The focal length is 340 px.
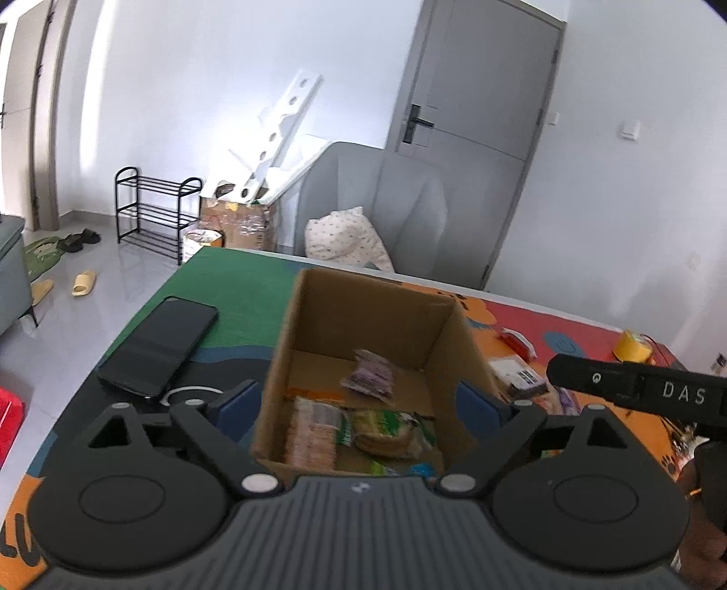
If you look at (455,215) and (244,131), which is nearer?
(244,131)

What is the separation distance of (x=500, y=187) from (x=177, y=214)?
1.859 meters

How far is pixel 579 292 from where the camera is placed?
1186 mm

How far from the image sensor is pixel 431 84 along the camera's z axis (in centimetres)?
154.2

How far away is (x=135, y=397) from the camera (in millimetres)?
246

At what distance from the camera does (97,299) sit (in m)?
1.350

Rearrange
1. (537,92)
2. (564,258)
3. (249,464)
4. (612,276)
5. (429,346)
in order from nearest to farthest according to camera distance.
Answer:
(249,464) → (429,346) → (612,276) → (564,258) → (537,92)

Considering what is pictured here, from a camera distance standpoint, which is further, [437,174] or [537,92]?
[537,92]

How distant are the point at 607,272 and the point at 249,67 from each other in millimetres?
2024

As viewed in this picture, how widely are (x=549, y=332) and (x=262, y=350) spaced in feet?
1.572

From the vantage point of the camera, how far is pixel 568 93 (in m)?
1.297

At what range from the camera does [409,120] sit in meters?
1.660

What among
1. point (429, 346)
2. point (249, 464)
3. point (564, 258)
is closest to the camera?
point (249, 464)

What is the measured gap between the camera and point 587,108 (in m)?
1.149

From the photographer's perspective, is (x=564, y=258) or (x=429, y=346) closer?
(x=429, y=346)

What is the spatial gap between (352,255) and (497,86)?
146.1cm

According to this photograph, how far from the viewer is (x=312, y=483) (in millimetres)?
59

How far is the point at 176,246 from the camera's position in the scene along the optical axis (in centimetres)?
192.4

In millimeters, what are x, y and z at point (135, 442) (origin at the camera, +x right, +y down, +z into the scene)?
(-55, 34, 65)

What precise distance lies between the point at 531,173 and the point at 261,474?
6.933 feet

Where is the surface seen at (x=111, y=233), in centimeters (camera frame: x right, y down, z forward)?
(-177.8, -50.8, 191.7)

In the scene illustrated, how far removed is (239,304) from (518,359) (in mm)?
357

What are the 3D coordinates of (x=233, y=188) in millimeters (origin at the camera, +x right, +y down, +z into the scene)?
(-690, -645, 1707)
